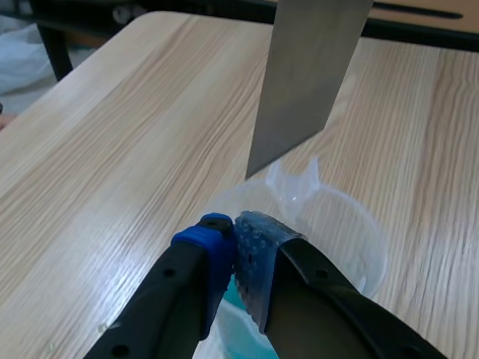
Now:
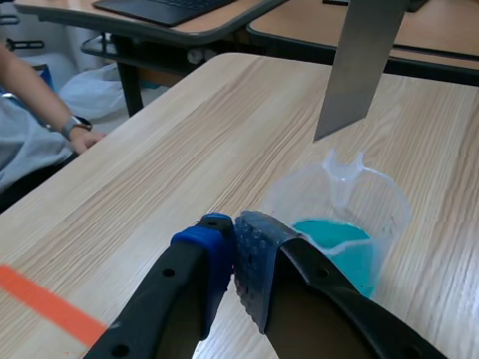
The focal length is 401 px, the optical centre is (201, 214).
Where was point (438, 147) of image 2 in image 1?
[402, 127]
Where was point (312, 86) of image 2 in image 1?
[252, 53]
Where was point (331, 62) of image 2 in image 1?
[272, 21]
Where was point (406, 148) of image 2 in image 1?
[366, 130]
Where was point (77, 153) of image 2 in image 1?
out of view
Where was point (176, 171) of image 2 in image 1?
[88, 176]
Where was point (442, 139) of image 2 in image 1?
[406, 116]
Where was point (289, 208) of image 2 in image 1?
hidden
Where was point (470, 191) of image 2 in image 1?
[442, 183]
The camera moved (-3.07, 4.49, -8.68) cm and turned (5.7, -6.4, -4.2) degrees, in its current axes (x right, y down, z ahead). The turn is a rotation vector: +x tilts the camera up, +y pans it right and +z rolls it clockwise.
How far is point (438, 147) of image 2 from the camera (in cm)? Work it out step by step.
In image 1: (402, 127)
Lens distortion: small
Corrected for the turn = (402, 127) rotated by (-5.7, 6.4, 4.2) degrees = (463, 181)
Parallax in y = 181 - 147 = 34 px
Pixels from centre = 181 - 214 = -33 px
Depth = (focal length · move down - pixels from centre · move ahead) / parallax = (401 · 4.49 - (-33) · (-8.68)) / 34 = (1800.49 - 286.44) / 34 = 1514.05 / 34 = 44.5 cm
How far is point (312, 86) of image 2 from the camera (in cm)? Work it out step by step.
In image 1: (252, 53)
Lens distortion: small
Corrected for the turn = (252, 53) rotated by (-5.7, 6.4, 4.2) degrees = (306, 100)
Parallax in y = 100 - 86 = 14 px
Pixels from centre = 100 - 214 = -114 px
Depth = (focal length · move down - pixels from centre · move ahead) / parallax = (401 · 4.49 - (-114) · (-8.68)) / 14 = (1800.49 - 989.52) / 14 = 810.97 / 14 = 57.9 cm
